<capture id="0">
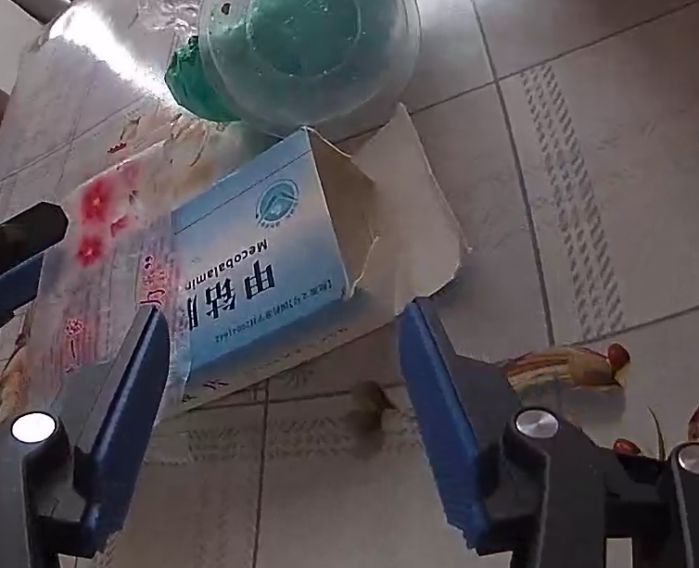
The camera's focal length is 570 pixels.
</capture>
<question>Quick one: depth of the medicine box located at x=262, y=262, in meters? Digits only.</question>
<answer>0.179</answer>
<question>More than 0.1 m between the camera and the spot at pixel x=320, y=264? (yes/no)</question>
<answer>yes</answer>
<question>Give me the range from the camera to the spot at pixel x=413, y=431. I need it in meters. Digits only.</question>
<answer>0.166</answer>
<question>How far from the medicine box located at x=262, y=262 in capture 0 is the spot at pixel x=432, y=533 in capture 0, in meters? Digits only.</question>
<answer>0.098</answer>
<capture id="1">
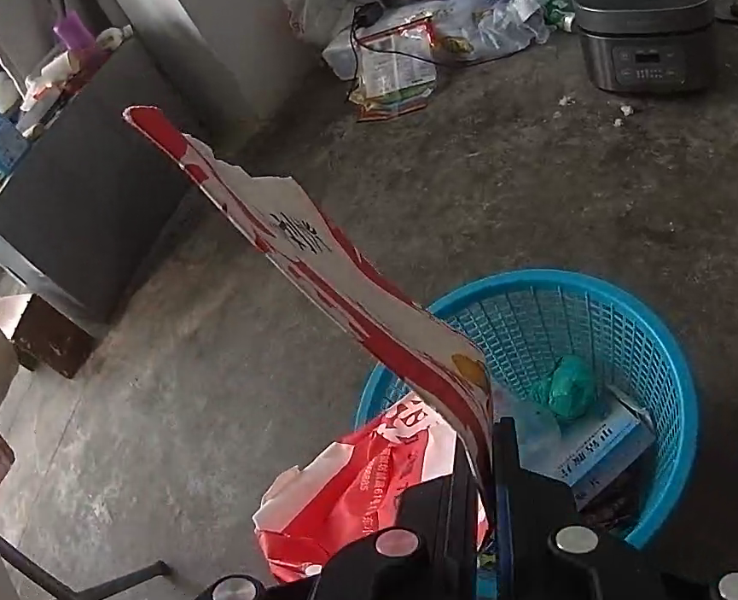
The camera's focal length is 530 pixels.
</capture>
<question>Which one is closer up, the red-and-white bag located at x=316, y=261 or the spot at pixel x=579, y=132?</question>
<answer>red-and-white bag located at x=316, y=261</answer>
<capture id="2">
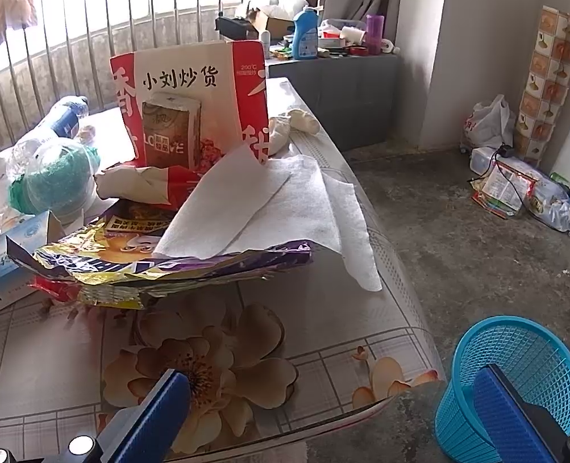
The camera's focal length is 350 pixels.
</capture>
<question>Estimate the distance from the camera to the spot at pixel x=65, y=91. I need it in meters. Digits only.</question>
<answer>1.931</answer>
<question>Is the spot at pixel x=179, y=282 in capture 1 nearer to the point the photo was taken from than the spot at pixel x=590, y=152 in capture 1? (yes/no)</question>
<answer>no</answer>
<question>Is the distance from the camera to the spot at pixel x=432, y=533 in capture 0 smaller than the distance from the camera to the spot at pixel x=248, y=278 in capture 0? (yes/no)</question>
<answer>yes</answer>
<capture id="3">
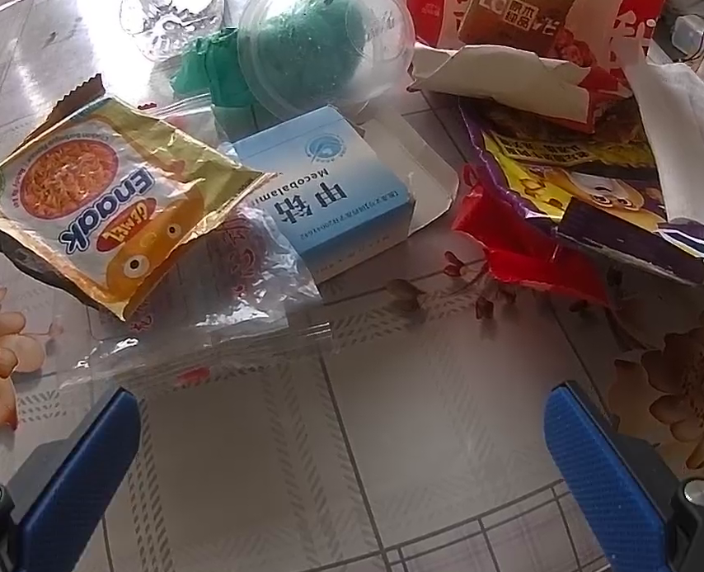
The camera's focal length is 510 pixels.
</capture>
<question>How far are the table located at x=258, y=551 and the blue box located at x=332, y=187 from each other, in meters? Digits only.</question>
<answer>0.144</answer>
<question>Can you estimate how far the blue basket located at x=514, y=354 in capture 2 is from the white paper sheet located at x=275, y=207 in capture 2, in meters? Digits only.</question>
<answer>0.551</answer>
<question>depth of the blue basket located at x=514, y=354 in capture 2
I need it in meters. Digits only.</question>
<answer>0.509</answer>
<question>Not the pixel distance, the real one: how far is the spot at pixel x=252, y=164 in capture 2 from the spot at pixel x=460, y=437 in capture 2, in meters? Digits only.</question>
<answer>0.503</answer>
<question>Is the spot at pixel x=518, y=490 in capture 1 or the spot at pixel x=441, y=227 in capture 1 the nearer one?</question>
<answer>spot at pixel x=518, y=490 in capture 1</answer>
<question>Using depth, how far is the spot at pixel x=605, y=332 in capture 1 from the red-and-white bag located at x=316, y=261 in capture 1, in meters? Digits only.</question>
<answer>0.350</answer>
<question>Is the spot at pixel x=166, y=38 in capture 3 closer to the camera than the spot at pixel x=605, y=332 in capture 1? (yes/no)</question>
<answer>yes</answer>
